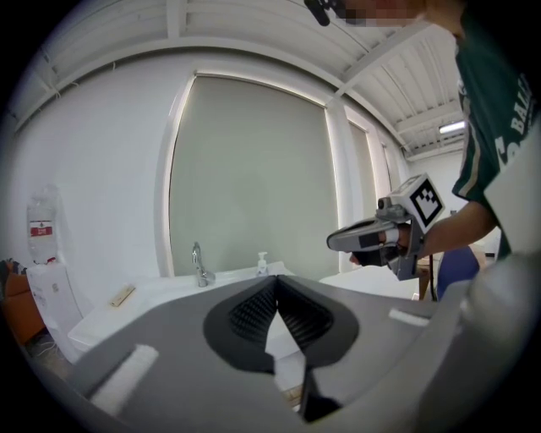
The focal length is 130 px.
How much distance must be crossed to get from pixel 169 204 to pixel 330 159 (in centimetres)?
157.8

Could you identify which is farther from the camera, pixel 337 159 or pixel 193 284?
pixel 337 159

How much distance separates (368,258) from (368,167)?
82.03 inches

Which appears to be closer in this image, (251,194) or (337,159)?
(251,194)

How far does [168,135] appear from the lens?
64.2 centimetres

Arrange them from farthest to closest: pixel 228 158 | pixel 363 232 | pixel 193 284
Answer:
1. pixel 228 158
2. pixel 193 284
3. pixel 363 232

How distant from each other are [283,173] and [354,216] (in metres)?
0.829

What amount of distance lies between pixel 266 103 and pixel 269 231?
1.231 meters

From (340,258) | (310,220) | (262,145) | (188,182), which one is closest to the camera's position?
(188,182)

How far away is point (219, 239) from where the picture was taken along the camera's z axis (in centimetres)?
84.1

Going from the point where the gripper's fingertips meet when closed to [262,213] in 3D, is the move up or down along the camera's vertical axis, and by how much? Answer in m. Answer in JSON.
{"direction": "up", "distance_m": 0.066}

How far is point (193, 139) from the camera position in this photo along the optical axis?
0.791m

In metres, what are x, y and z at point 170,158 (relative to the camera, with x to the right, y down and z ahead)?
(-0.719, -0.400, 0.712)

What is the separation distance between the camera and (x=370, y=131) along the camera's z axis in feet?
5.367

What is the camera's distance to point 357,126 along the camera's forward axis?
1601 millimetres

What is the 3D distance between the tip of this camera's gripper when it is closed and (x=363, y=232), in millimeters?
131

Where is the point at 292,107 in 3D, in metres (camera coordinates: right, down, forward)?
(0.221, -1.172, 1.138)

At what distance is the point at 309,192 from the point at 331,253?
681mm

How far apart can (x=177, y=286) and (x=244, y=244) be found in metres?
0.508

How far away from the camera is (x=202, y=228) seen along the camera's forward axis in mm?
802

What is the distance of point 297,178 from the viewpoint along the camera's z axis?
1105mm

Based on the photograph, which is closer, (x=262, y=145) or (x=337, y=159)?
(x=262, y=145)

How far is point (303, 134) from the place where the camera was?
3.818 ft

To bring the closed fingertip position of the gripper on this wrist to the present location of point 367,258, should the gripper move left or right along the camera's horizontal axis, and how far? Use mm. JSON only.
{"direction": "right", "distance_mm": 160}

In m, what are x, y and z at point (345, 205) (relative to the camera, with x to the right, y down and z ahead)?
(0.770, -0.108, 1.241)

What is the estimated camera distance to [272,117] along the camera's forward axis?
3.410 ft

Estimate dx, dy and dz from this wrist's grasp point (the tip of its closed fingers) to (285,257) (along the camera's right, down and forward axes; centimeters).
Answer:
(9.8, 30.0, 91.8)
